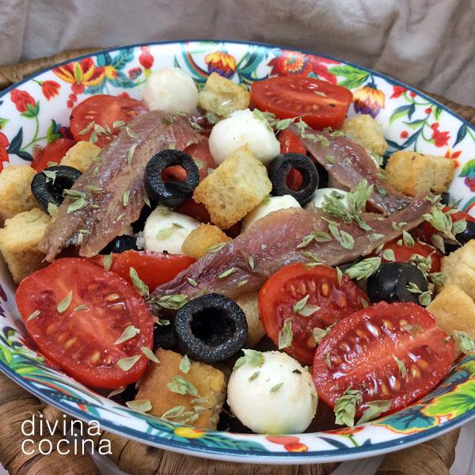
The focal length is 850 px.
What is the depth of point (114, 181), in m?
0.254
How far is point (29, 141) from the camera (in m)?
0.286
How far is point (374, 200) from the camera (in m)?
0.269
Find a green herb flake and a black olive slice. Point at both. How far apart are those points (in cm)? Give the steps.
Green herb flake: at (347, 407), depth ≈ 21.3 cm
Black olive slice: at (210, 328), depth ≈ 22.9 cm
Offset across the image ≈ 3.9 cm
Depth offset = 22.9 − 21.3 = 1.6 cm
Straight-line distance = √(offset across the image² + depth offset²) = √(3.9² + 1.6²) = 4.2 cm
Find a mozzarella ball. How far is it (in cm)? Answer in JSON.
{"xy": [272, 393], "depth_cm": 21.1}
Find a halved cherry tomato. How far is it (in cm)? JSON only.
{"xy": [381, 354], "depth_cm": 22.2}
